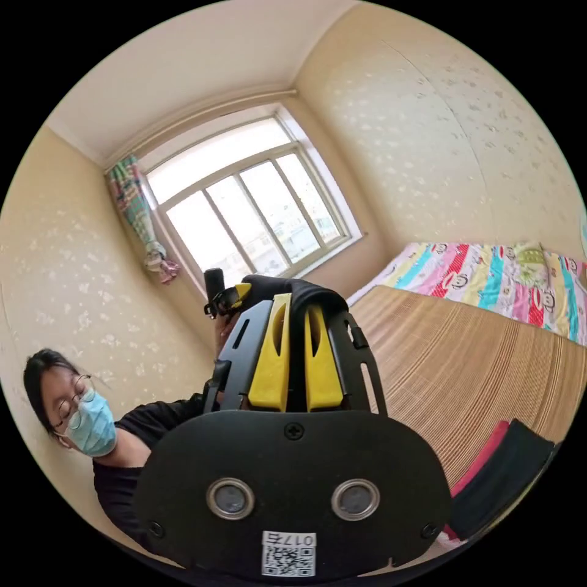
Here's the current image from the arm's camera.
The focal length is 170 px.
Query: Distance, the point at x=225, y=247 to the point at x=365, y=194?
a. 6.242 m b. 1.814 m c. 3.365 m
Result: b. 1.814 m
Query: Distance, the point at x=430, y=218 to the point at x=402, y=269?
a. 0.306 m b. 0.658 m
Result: b. 0.658 m
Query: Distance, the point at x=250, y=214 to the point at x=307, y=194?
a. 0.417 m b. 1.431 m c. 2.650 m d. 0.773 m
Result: d. 0.773 m
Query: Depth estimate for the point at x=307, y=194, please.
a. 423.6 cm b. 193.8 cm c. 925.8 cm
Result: b. 193.8 cm
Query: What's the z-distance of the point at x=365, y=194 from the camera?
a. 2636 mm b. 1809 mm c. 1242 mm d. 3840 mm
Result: b. 1809 mm
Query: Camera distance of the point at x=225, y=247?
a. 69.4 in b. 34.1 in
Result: a. 69.4 in
